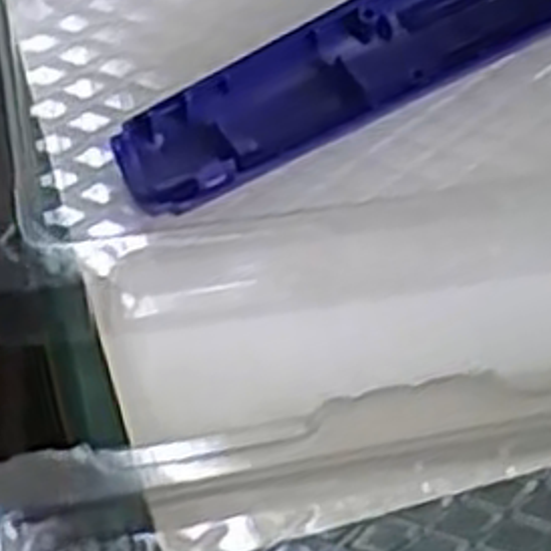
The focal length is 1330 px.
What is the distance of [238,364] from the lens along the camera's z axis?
1.198 ft

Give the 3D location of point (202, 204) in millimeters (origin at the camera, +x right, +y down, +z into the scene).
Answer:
(-20, -19, 359)

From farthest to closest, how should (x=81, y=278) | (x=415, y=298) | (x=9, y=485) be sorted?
(x=415, y=298), (x=81, y=278), (x=9, y=485)

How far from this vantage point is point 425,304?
1.227ft

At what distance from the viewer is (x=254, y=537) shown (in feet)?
1.09

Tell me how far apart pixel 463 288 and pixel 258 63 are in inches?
3.34

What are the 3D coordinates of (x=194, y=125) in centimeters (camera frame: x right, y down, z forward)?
(-2.3, -4.2, 37.7)

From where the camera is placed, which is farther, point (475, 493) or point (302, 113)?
point (302, 113)

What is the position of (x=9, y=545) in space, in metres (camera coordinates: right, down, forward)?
(-0.060, 0.061, 0.301)

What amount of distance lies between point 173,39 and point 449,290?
0.11 meters

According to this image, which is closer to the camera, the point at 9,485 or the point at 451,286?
the point at 9,485

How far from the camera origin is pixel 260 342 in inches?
14.41

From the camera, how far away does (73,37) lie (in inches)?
15.54

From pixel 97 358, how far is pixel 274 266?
0.177 ft

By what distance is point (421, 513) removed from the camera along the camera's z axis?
341mm

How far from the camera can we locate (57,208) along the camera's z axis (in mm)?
368

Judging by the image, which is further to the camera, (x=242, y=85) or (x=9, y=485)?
(x=242, y=85)

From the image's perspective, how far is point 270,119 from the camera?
1.239 feet

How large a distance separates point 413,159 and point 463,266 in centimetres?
3.4

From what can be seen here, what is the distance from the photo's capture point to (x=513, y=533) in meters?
0.34

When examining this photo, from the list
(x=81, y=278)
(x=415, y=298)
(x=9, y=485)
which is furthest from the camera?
(x=415, y=298)

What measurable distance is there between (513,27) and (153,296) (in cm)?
13.6

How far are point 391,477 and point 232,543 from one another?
43mm
